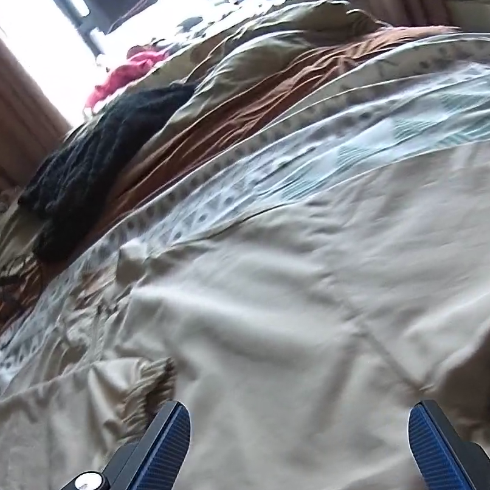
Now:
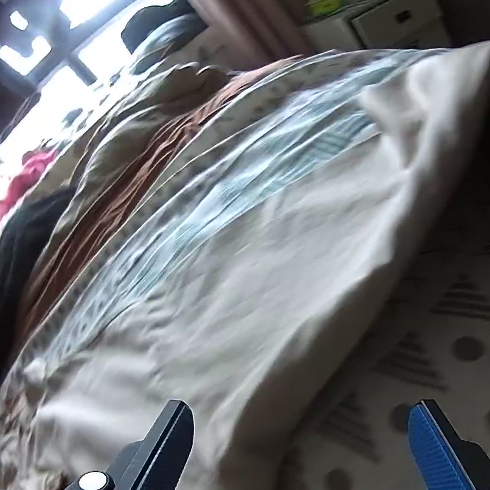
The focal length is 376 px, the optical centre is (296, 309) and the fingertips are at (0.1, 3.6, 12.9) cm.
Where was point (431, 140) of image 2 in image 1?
out of view
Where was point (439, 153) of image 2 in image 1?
out of view
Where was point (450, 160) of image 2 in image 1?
out of view
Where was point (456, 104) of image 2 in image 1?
out of view
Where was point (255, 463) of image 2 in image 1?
[484, 377]
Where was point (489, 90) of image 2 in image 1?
out of view
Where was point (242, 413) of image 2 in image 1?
[487, 328]
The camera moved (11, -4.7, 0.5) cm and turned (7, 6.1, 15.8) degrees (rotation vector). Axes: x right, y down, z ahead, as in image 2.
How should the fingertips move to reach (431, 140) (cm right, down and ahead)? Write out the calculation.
In image 1: out of view, so can't triangulate
Estimated depth ≈ 17.5 cm
Right of the camera ≈ 7.1 cm
Down from the camera ≈ -8.9 cm
Offset = (right, down, depth) − fingertips = (7.1, -8.9, 17.5) − (0.1, 3.6, 12.9) = (7.0, -12.5, 4.6) cm
Between the fingers? no
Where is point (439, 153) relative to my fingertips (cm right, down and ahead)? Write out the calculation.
In image 1: out of view, so can't triangulate
Estimated depth ≈ 17.2 cm
Right of the camera ≈ 7.4 cm
Down from the camera ≈ -8.0 cm
Offset = (right, down, depth) − fingertips = (7.4, -8.0, 17.2) − (0.1, 3.6, 12.9) = (7.3, -11.6, 4.3) cm
Between the fingers? no
